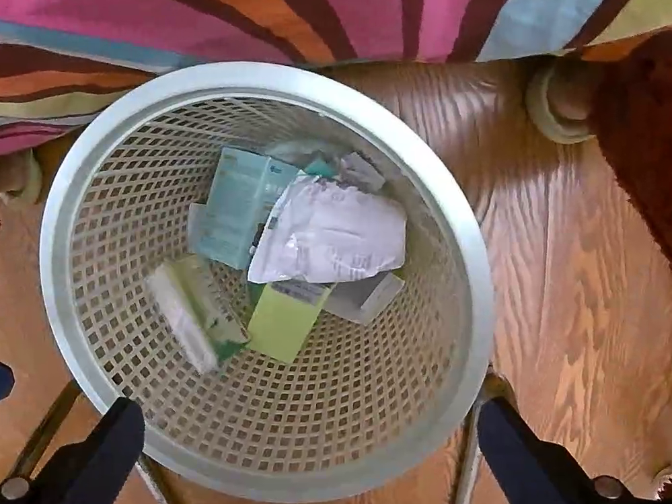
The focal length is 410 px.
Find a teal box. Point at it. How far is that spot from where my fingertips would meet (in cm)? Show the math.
Where the fingertips would meet: pixel (316, 398), depth ~ 12.9 cm
Teal box: pixel (238, 201), depth ~ 28.8 cm
Forward = object depth - fingertip depth = 28.8 - 12.9 = 15.9 cm
Right of the fingertips ~ -5.4 cm
Down from the fingertips ~ -9.6 cm
Distance = sqrt(forward**2 + right**2 + down**2) = sqrt(15.9**2 + (-5.4)**2 + (-9.6)**2) = 19.3 cm
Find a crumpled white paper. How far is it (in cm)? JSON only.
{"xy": [332, 235], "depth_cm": 27.3}
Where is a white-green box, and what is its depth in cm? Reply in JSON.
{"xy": [191, 315], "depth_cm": 29.3}
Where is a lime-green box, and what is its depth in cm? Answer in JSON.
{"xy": [282, 322], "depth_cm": 32.3}
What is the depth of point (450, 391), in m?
0.19
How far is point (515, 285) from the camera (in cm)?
39.5
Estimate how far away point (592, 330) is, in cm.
39.6
